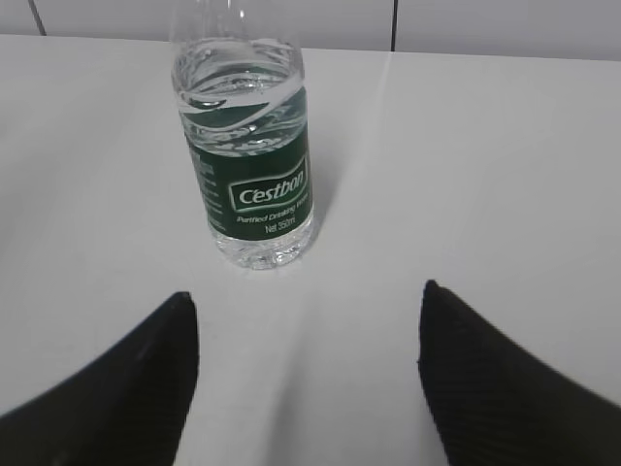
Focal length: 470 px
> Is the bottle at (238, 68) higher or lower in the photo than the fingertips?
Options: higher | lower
higher
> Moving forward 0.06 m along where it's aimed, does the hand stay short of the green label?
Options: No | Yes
Yes
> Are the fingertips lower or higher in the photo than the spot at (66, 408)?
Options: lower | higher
higher
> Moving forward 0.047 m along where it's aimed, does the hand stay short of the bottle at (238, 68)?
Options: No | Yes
Yes
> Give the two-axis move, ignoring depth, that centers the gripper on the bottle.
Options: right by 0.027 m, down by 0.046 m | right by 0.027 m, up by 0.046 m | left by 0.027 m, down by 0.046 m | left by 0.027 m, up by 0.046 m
left by 0.027 m, up by 0.046 m
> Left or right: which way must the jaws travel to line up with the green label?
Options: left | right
left
